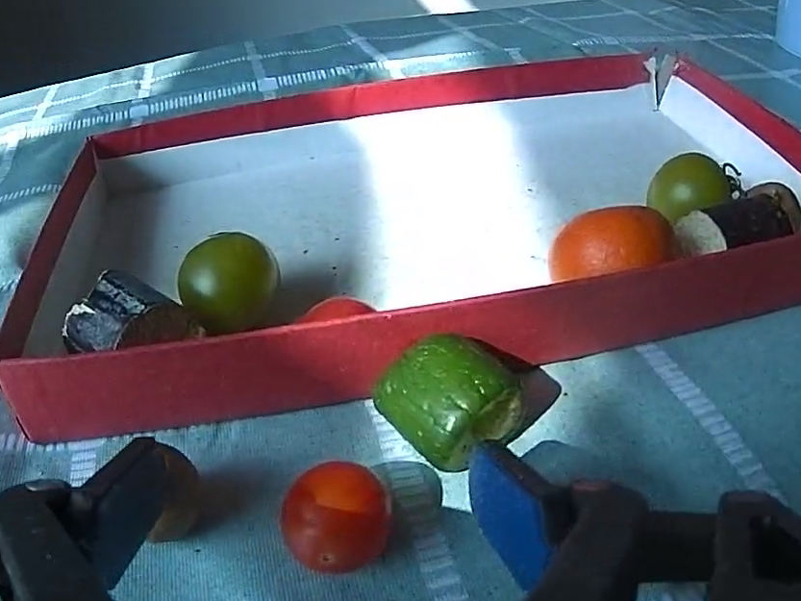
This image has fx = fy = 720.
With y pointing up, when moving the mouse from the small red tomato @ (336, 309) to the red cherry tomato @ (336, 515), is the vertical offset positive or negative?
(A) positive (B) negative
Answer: B
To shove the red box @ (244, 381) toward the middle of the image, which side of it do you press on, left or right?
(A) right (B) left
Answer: B
